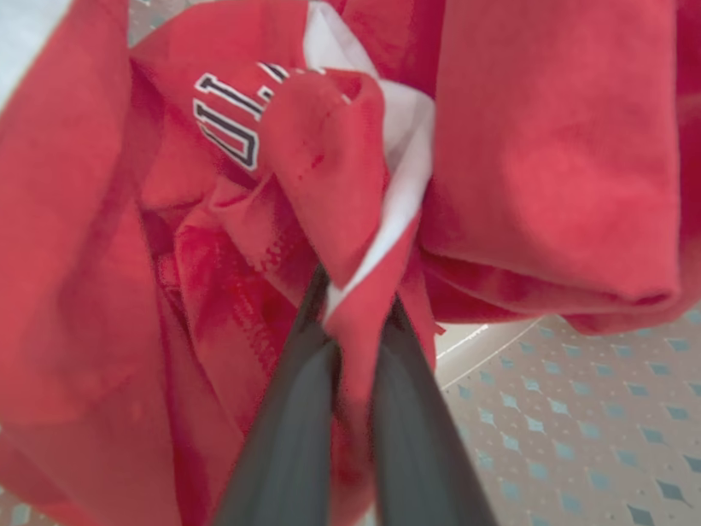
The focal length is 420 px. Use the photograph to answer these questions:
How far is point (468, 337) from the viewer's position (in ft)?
0.660

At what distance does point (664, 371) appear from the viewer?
0.150m

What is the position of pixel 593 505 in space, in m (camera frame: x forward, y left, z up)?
(0.129, -0.076, -0.076)

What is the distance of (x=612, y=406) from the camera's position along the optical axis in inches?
6.02

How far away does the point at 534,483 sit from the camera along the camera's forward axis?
0.472ft

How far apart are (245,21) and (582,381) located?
17.9 cm

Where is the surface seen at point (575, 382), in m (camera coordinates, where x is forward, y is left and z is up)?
(0.169, -0.091, -0.048)

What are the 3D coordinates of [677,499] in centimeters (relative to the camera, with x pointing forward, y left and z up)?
(11.9, -9.6, -7.0)

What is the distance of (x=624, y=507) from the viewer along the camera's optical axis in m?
0.125

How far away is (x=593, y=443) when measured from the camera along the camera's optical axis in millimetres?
145

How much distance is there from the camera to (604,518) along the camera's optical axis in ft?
0.409

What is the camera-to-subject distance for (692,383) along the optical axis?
141 millimetres

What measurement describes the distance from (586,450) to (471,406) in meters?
0.049

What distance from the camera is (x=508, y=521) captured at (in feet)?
0.452
